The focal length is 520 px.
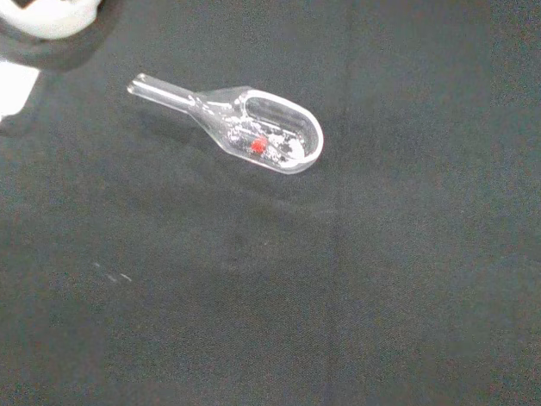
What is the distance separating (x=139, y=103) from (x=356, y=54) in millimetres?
139

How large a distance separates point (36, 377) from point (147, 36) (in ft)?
0.652

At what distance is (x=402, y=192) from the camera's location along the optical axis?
0.290 m

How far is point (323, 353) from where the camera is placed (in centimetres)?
24.1

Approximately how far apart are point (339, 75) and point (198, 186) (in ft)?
0.387

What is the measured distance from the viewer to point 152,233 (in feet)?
0.844

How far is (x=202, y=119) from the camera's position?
283mm

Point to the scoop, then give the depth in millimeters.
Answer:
(245, 134), 284 millimeters

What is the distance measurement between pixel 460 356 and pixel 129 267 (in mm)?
161

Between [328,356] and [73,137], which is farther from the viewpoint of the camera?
[73,137]

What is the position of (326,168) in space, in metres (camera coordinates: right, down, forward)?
(0.031, -0.019, 0.290)

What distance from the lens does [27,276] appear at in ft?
0.784

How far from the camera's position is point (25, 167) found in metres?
0.265

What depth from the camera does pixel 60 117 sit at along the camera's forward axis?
0.281m

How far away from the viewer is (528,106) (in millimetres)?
334

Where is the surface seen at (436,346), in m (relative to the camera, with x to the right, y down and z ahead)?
(0.078, 0.068, 0.251)

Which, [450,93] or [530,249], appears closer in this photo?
[530,249]

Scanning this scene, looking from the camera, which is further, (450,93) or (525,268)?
(450,93)
